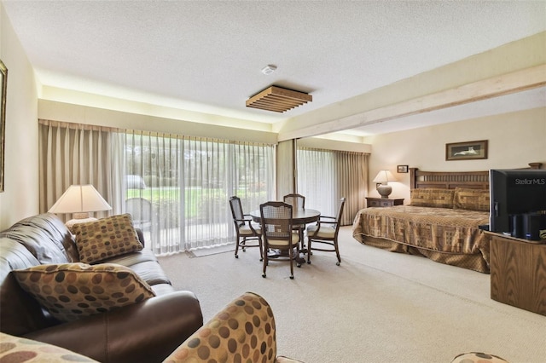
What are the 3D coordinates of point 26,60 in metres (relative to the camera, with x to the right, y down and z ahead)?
(-2.54, -1.25, 2.56)

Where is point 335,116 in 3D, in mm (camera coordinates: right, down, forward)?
(1037, -1079, 4102)

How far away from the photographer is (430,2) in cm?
183

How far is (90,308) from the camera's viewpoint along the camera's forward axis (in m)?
1.12

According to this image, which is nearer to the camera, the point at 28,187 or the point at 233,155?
the point at 28,187

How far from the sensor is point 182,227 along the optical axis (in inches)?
174

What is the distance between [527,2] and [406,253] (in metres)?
3.49

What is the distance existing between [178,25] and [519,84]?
3089mm

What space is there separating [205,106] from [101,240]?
276cm

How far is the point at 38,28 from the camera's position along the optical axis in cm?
210

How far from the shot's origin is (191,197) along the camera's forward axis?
14.8 ft

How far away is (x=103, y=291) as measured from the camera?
111cm

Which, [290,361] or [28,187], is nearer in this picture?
[290,361]

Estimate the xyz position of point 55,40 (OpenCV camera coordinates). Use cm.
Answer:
(-200, -130, 228)

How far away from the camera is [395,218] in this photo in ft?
14.1

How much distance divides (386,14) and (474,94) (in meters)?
1.40

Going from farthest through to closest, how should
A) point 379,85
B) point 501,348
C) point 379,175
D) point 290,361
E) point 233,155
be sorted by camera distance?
1. point 379,175
2. point 233,155
3. point 379,85
4. point 501,348
5. point 290,361

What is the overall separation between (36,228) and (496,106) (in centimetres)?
634

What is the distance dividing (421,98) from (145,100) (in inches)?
157

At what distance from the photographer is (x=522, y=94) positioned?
364 centimetres

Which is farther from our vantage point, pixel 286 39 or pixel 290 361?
pixel 286 39

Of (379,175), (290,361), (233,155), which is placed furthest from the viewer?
(379,175)

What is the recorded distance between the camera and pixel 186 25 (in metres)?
2.07
